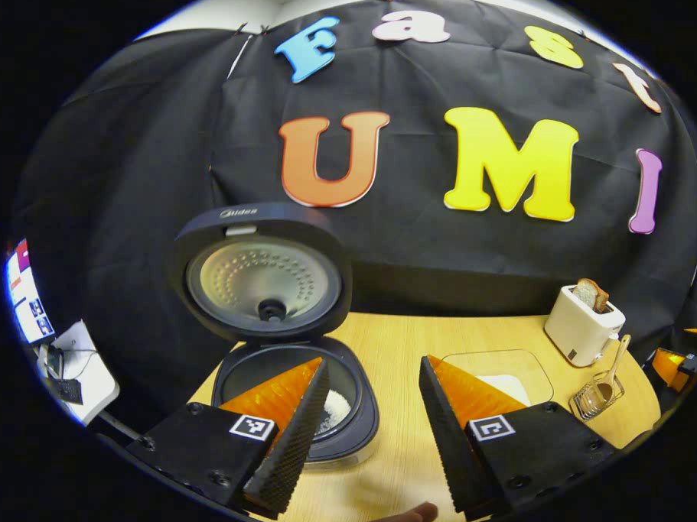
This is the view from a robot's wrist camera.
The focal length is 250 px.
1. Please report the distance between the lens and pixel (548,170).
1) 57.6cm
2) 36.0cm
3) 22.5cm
2) 36.0cm
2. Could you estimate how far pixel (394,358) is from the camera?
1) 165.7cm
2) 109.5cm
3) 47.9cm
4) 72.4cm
3) 47.9cm
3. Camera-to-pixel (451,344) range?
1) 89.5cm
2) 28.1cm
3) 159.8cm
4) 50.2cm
4) 50.2cm
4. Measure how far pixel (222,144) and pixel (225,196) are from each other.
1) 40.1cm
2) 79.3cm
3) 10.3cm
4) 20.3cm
4) 20.3cm
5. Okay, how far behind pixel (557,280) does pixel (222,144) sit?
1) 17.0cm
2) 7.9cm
1) 17.0cm
